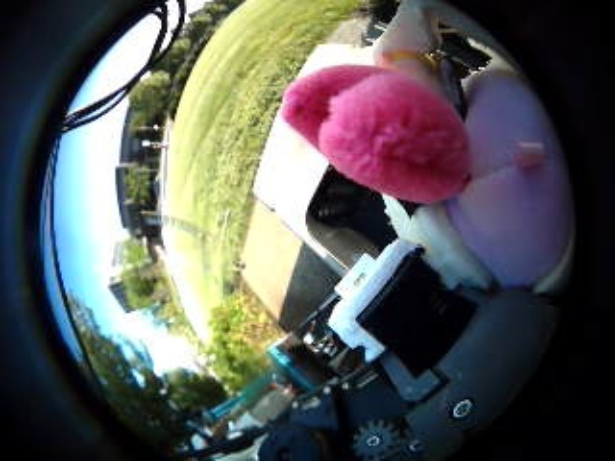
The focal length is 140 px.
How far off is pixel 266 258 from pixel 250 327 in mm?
1024

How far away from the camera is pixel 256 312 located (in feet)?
5.856

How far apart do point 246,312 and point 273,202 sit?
6.286 feet

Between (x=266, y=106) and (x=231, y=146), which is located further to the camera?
(x=231, y=146)

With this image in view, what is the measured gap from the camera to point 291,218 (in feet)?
1.470

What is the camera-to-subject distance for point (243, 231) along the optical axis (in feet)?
5.399

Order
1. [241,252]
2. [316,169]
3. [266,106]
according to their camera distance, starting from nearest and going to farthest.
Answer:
[316,169]
[266,106]
[241,252]

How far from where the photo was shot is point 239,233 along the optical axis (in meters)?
1.700

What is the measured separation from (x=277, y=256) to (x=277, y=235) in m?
0.214

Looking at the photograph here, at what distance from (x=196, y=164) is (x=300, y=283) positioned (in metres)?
3.189

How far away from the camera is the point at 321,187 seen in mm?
211

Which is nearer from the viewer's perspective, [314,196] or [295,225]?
[314,196]

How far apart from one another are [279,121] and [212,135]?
239.5 cm

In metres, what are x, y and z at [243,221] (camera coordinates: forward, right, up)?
(1.596, -0.730, 0.057)

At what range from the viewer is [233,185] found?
1591 millimetres

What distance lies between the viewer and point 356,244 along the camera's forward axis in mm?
265

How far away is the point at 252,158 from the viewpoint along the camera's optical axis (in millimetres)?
1290

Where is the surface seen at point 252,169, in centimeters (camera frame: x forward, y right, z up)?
(131.6, -52.5, 55.5)

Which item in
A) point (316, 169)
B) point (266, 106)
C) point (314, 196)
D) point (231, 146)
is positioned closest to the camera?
point (314, 196)

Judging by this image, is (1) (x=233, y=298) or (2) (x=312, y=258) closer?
(2) (x=312, y=258)

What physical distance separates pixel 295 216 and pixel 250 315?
192.4 centimetres

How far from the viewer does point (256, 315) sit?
5.700ft

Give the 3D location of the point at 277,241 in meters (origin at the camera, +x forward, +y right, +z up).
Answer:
(1.315, -0.264, -0.131)
